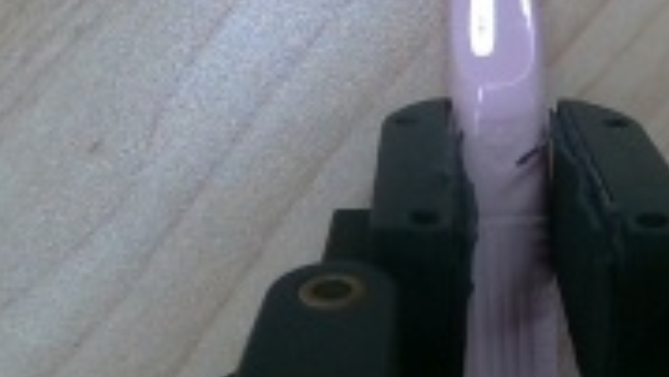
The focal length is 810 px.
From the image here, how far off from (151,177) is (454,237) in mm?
52

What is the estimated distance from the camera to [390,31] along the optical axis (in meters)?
0.11

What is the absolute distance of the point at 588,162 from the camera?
0.09 meters

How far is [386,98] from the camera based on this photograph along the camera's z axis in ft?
0.36

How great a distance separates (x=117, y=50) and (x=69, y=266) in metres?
0.03

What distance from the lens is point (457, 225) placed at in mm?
80

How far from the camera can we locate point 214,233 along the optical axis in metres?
0.12

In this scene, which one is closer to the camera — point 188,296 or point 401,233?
point 401,233

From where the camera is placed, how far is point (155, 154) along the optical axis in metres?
0.12

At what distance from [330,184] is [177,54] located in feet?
0.09

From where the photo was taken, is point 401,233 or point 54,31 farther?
point 54,31

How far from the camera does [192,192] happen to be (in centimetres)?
11.5

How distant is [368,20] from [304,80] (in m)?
0.01

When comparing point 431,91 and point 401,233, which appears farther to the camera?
point 431,91

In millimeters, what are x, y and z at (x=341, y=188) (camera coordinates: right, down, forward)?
(1, 0, 113)

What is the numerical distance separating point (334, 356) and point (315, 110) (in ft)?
0.17

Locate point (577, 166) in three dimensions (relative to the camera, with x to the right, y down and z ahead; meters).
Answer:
(0.027, -0.002, 0.086)

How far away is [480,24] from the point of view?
0.10 metres

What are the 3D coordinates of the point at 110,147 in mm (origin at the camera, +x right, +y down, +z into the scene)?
(-30, -6, 115)

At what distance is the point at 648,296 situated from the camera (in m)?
0.07
